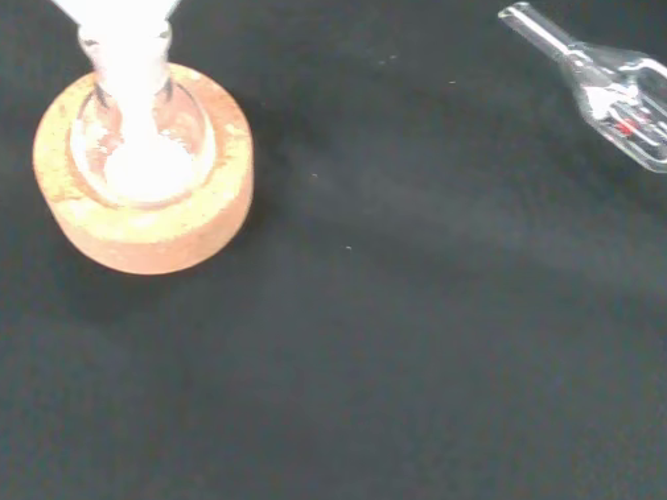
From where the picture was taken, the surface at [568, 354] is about 313 millimetres away.
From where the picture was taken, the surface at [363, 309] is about 312 millimetres away.
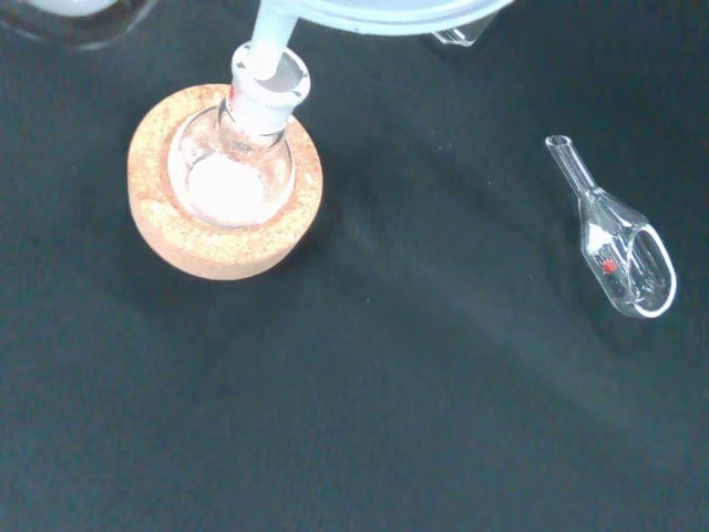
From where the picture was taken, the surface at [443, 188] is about 342 millimetres away.
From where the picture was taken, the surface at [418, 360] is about 316 millimetres away.
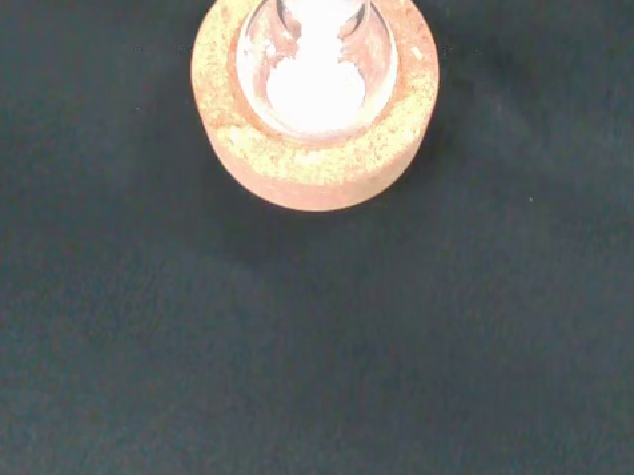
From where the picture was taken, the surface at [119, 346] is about 267 millimetres away.
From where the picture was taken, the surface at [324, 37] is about 231 millimetres away.
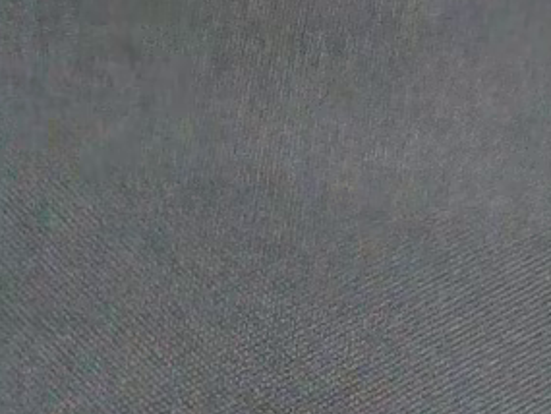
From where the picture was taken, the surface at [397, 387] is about 169 millimetres away.
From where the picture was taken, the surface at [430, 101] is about 185 millimetres away.
